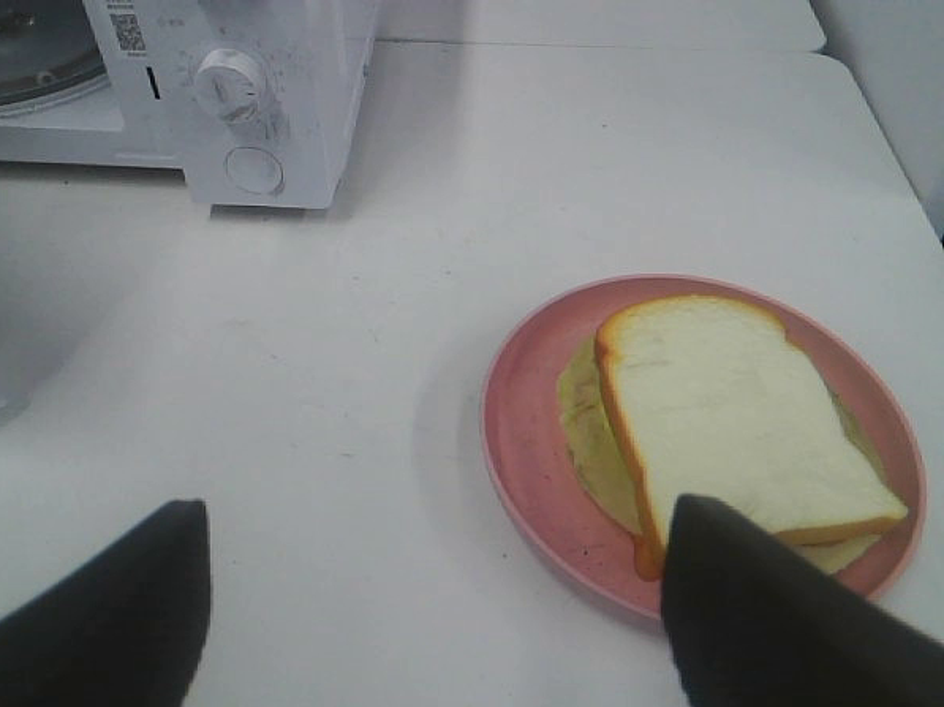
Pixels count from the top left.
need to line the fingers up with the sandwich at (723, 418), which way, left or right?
right
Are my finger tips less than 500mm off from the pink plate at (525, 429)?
yes
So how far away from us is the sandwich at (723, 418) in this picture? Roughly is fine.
approximately 368mm
